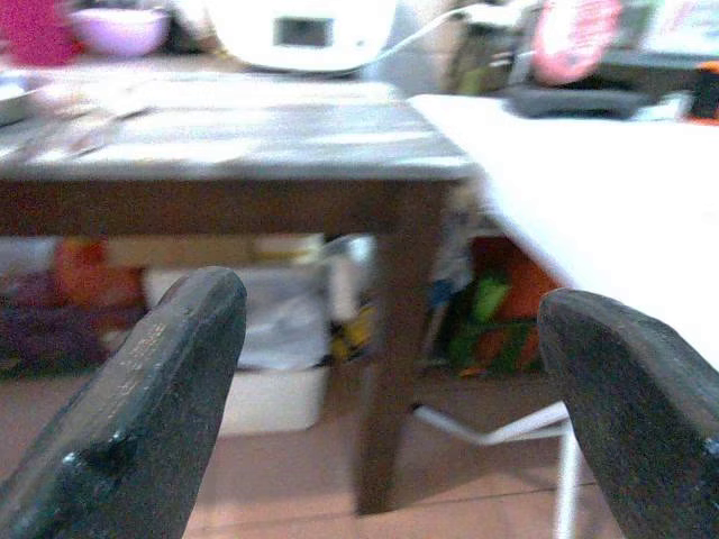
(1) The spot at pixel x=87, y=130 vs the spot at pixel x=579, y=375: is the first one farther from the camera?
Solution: yes
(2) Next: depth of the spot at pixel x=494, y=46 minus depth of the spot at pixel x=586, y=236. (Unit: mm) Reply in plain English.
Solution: It's 536 mm deeper.
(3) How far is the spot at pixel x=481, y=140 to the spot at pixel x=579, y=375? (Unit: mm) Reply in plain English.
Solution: I'd say 480 mm.
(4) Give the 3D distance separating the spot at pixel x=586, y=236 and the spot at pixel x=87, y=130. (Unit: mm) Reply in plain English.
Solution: 465 mm or so.
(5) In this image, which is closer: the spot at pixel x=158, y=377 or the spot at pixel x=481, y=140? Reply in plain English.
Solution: The spot at pixel x=158, y=377 is in front.
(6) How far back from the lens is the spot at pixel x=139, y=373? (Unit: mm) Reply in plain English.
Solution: I'd say 63 mm.
